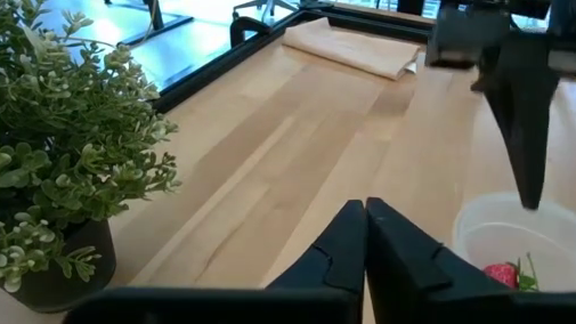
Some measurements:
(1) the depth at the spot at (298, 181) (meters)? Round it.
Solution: Approx. 0.40 m.
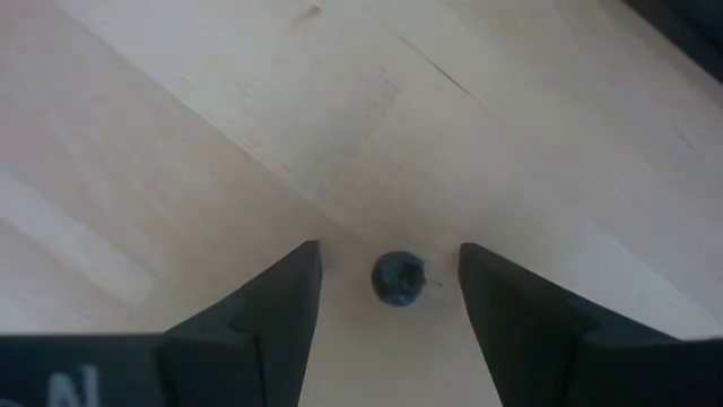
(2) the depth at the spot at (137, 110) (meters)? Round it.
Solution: Approx. 0.09 m.
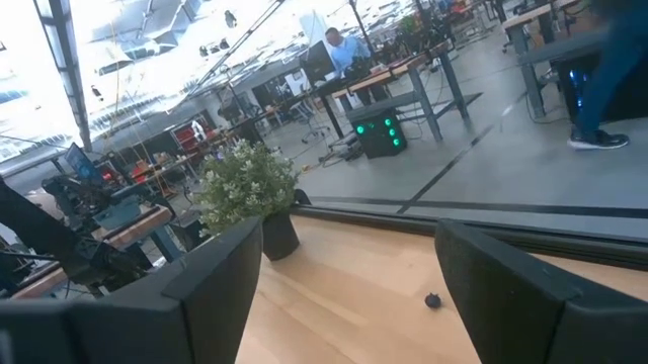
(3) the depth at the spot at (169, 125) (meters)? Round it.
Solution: Approx. 3.68 m.
